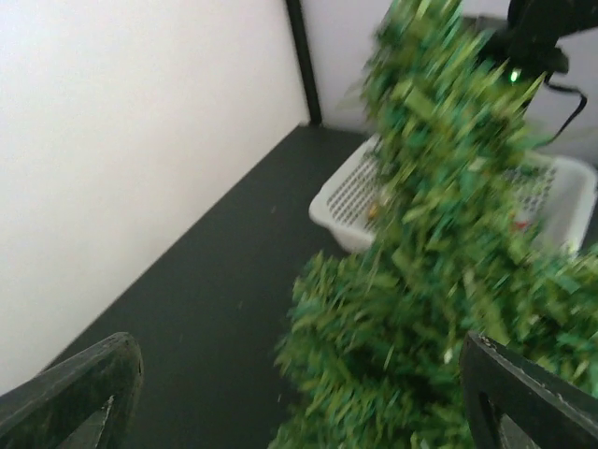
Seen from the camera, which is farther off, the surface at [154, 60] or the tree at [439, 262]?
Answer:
the surface at [154, 60]
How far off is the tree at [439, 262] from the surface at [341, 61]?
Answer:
84.7 cm
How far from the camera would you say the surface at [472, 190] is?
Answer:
10.7 cm
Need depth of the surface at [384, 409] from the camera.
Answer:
18.6 cm
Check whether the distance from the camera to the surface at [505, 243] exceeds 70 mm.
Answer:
yep
